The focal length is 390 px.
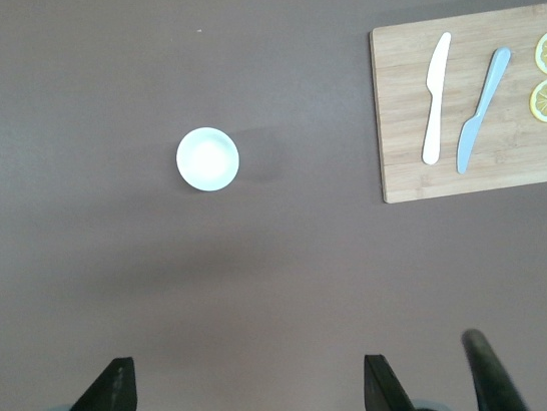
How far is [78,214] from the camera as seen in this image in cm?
56.4

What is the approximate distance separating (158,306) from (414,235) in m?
0.402

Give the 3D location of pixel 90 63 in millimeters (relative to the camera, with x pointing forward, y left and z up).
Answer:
(532, 249, 193)

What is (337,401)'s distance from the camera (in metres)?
0.620

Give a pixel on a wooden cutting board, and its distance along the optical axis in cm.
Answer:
[508, 138], 54.6 cm

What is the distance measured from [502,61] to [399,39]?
0.145 meters

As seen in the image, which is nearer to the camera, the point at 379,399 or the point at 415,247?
the point at 379,399

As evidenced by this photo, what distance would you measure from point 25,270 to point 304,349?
442 mm

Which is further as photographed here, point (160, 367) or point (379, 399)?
point (160, 367)

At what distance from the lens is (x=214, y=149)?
48.8 cm

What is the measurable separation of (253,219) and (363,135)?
0.196 m

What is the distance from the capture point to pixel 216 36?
529mm

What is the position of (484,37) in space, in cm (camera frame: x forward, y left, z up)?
(52.4, -28.4, 22.6)

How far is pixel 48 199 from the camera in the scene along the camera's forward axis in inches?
22.04

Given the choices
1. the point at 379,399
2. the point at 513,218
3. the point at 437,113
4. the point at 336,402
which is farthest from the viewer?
the point at 336,402

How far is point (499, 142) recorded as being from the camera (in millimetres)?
547

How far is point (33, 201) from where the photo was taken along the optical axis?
1.837 ft

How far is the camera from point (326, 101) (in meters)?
0.545
